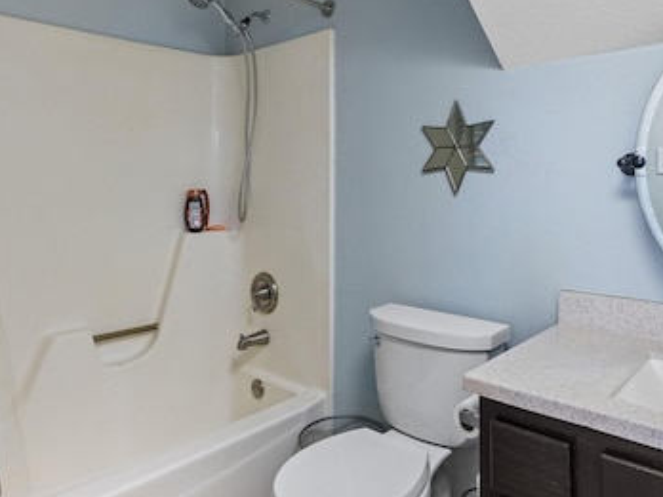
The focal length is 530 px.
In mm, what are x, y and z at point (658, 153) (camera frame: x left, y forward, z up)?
(-829, 1271, 243)

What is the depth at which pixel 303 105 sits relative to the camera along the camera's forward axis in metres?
2.14

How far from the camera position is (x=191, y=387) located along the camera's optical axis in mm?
2301

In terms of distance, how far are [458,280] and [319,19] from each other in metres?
1.18

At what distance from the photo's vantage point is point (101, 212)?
218cm

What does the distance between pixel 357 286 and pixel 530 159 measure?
83cm

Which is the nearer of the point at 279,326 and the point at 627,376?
the point at 627,376

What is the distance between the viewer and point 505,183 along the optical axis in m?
1.57

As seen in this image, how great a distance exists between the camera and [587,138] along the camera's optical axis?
1.40 meters

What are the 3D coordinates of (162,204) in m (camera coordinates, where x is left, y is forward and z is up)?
(0.73, 2.36, 0.20)

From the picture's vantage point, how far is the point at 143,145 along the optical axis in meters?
2.28

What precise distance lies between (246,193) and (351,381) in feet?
3.13

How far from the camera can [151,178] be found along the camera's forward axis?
91.0 inches

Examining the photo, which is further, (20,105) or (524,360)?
(20,105)

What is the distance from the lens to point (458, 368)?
5.11 feet

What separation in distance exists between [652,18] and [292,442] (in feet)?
5.90

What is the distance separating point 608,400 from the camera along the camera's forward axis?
98 centimetres

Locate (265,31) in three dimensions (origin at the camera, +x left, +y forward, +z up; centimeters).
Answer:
(29, 231, 99)

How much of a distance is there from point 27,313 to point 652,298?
202 cm

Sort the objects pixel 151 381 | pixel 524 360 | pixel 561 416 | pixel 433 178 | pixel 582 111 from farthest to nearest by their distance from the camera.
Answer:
pixel 151 381 > pixel 433 178 > pixel 582 111 > pixel 524 360 > pixel 561 416

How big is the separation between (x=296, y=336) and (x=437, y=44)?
129 centimetres

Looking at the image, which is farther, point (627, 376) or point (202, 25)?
point (202, 25)

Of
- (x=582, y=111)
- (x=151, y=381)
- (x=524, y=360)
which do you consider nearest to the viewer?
(x=524, y=360)
